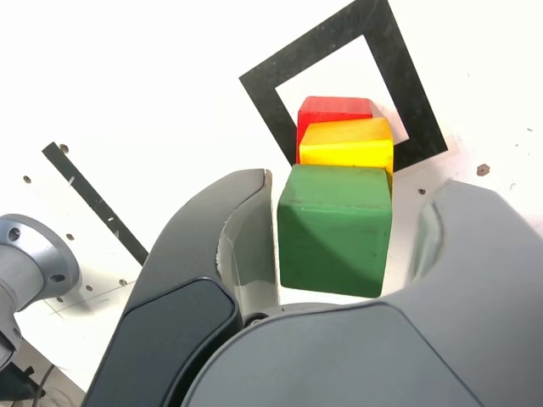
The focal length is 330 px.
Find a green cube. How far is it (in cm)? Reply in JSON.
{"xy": [334, 209], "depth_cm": 11.2}
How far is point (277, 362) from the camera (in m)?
0.05
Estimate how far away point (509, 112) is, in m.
0.19
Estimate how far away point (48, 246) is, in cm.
33.0
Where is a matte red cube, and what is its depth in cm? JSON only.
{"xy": [319, 109], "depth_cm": 18.0}
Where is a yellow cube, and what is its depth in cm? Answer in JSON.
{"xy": [349, 143], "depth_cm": 14.3}
